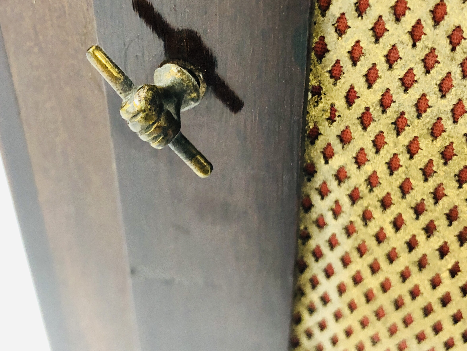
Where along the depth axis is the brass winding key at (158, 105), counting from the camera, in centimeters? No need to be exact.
Approximately 14 centimeters.
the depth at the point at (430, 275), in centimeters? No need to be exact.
Approximately 16 centimeters.
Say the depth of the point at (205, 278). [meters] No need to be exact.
Approximately 0.18 meters.
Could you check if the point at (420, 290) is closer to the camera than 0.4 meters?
Yes.
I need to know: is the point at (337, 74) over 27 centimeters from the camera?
No.
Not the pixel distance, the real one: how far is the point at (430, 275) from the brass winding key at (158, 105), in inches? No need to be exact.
Approximately 4 inches.
